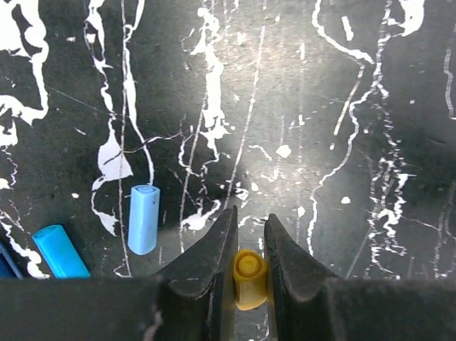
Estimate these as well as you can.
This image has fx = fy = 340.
what depth is the cap near (143, 208) at
Round it. Reply in plain English.
Answer: Looks like 0.15 m.
The cap near (143, 208): how long? Round it. Reply in plain English.
Answer: About 0.03 m.
